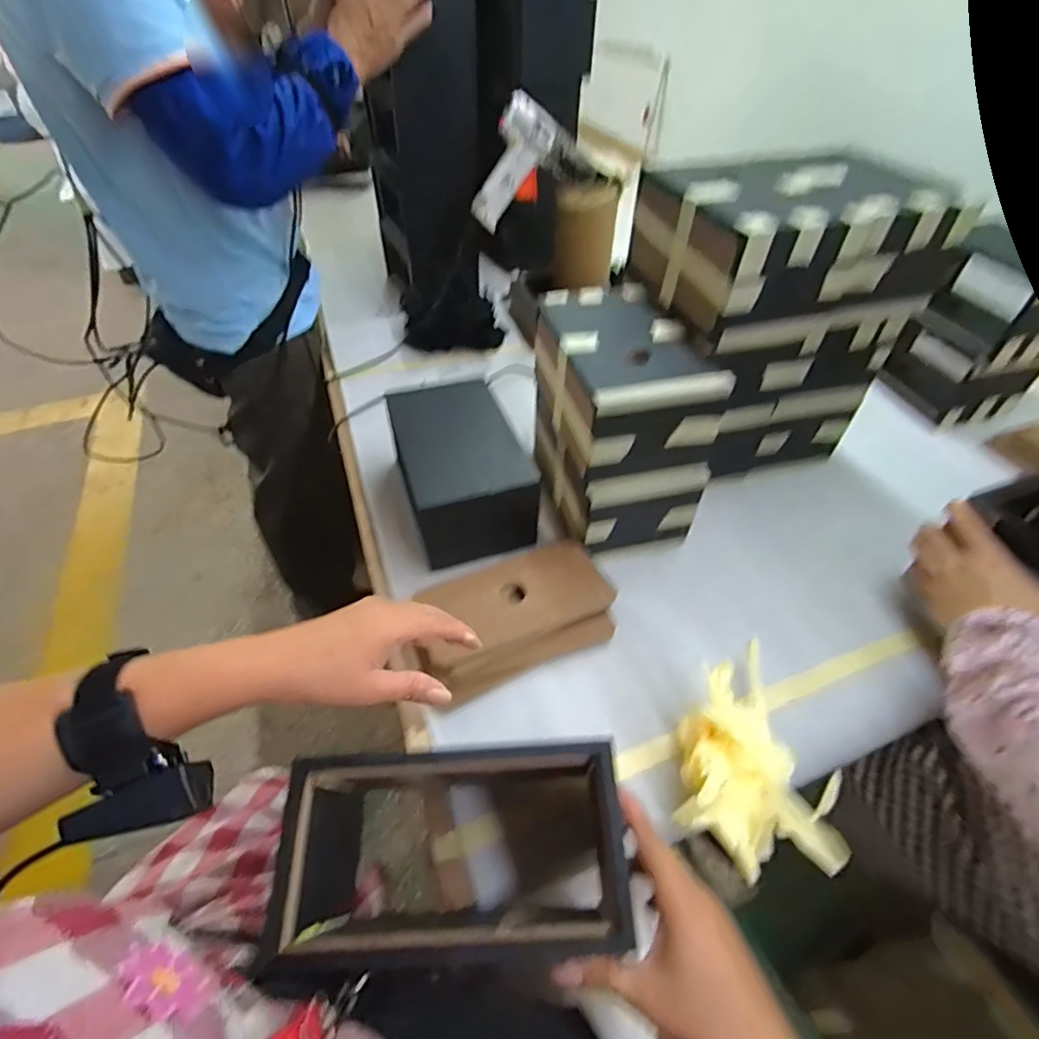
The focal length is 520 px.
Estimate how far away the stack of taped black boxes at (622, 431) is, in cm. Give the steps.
Endpoints: (613, 289), (613, 549)
True size: about 30.3 cm
Size in the image = 549 - 289 = 260 px
Distance = focal length * true size / size in the image = 520 * 30.3 / 260 = 60.6 cm
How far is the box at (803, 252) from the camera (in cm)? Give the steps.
Endpoints: (630, 250), (977, 219)
True size: about 38.4 cm
Size in the image = sqrt((977 - 630)^2 + (250 - 219)^2) = 348 px
Distance = focal length * true size / size in the image = 520 * 38.4 / 348 = 57.4 cm
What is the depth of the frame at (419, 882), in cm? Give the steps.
Endpoints: (269, 899), (631, 868)
True size: about 22.6 cm
Size in the image = sqrt((631 - 269)^2 + (899 - 868)^2) = 363 px
Distance = focal length * true size / size in the image = 520 * 22.6 / 363 = 32.4 cm
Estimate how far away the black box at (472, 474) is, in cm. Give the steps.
Endpoints: (448, 383), (493, 556)
True size: about 22.1 cm
Size in the image = sqrt((493 - 448)^2 + (556 - 383)^2) = 179 px
Distance = focal length * true size / size in the image = 520 * 22.1 / 179 = 64.2 cm
